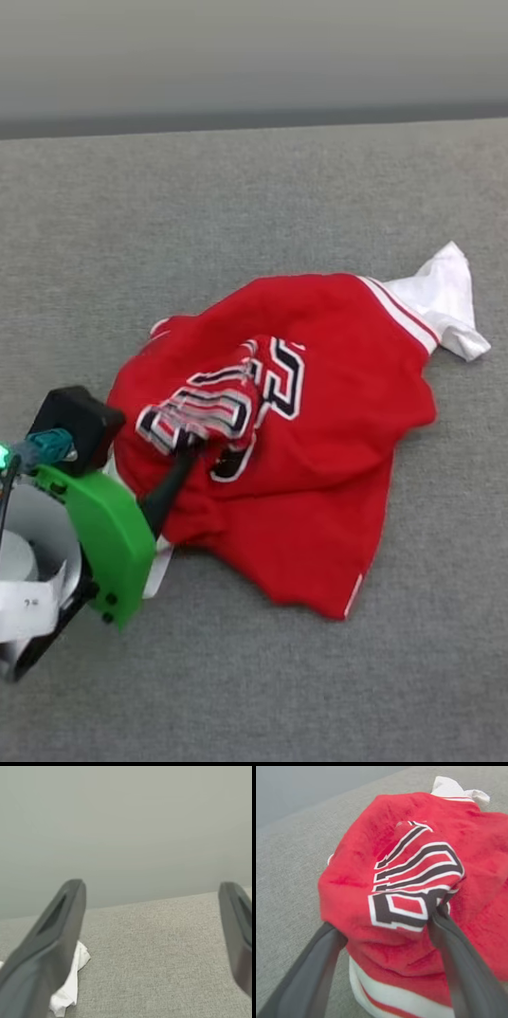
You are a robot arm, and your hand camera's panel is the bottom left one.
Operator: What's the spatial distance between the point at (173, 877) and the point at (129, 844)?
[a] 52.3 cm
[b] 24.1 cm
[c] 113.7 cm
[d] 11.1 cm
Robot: d
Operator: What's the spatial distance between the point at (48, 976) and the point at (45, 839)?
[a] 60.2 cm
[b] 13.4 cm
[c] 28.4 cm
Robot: a
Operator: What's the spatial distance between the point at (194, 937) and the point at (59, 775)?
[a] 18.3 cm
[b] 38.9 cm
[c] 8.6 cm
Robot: b
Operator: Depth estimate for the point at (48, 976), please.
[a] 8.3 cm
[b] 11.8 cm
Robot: a
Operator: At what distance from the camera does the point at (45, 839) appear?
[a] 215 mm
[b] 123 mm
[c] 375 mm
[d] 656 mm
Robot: d
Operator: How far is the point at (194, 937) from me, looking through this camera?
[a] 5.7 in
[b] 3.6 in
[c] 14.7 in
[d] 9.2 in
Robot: c
